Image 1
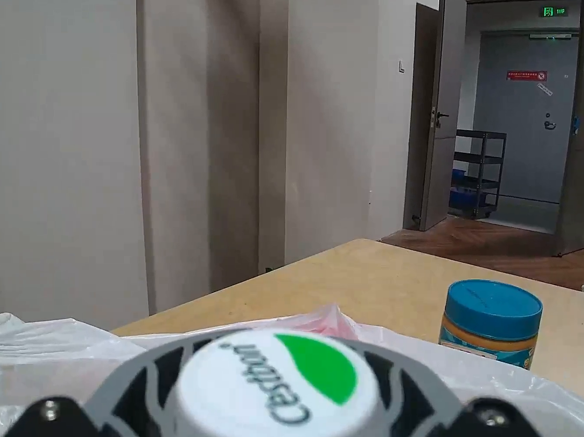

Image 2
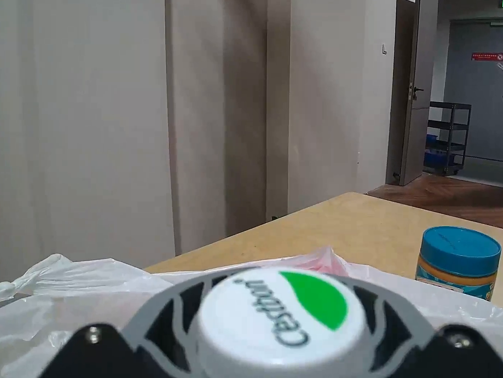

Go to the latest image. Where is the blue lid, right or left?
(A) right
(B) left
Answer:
(A)
